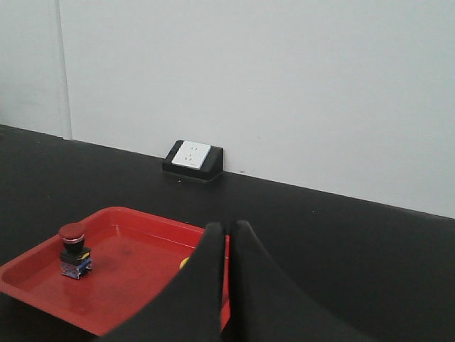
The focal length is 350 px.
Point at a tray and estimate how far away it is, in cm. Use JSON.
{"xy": [139, 249], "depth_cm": 61.1}
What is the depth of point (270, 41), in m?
0.846
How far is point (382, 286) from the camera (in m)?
0.558
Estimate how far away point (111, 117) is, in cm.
111.3
